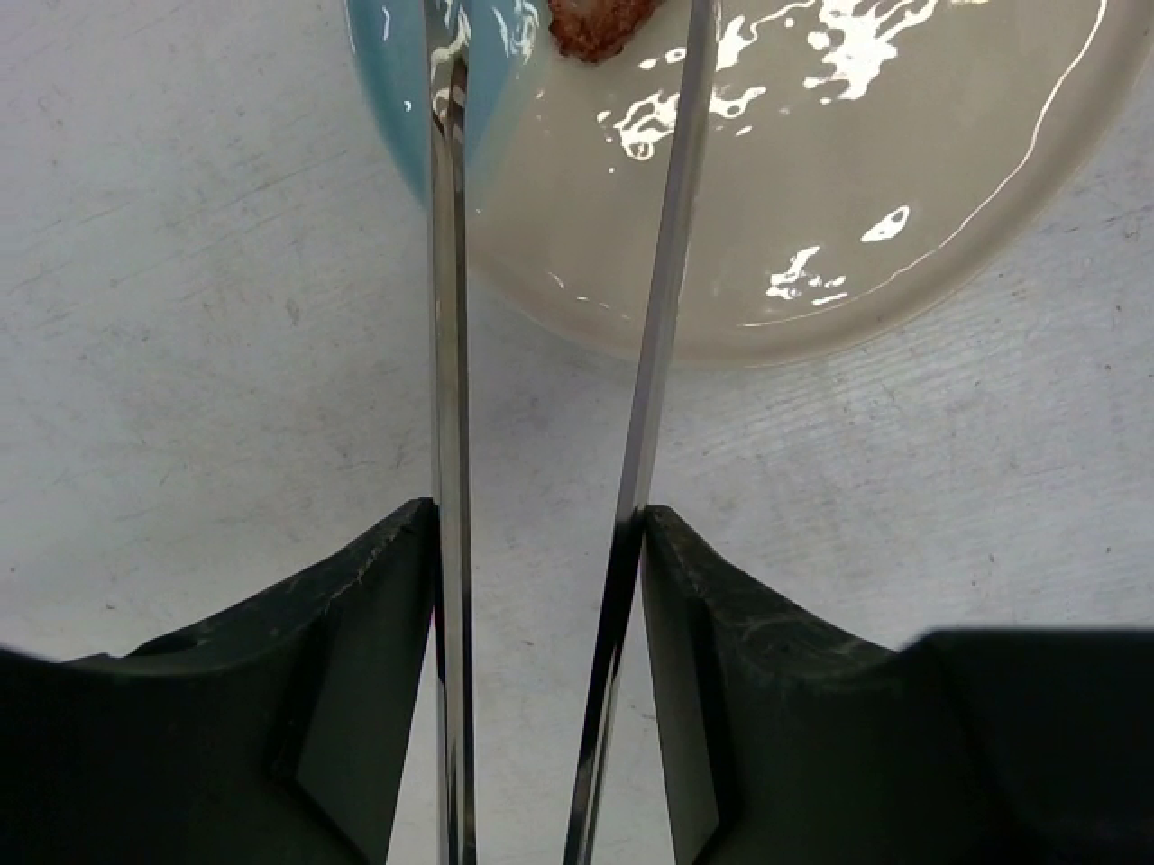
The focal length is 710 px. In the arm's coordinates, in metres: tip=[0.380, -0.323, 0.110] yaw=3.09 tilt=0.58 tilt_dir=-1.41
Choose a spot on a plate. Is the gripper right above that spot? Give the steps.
Plate: pixel (891, 136)
Spot straight below the gripper: (588, 400)
Offset right in the picture ≈ 0.084 m
Offset up in the picture ≈ 0.081 m
Picture right, in the arm's axes = (cos(yaw), sin(yaw)) = (cos(3.09), sin(3.09)) = (-0.999, 0.052)
Picture up, in the arm's axes = (-sin(yaw), cos(yaw)) = (-0.052, -0.999)
Move = offset right × picture right + offset up × picture up = 0.084 × (-0.999, 0.052) + 0.081 × (-0.052, -0.999) = (-0.088, -0.077) m
New position = tip + move = (0.380, -0.323) + (-0.088, -0.077) = (0.292, -0.400) m
Distance to move = √((-0.088)² + (-0.077)²) = 0.117 m
Lined up (within 0.02 m)? 0.117 ≥ 0.02, so no
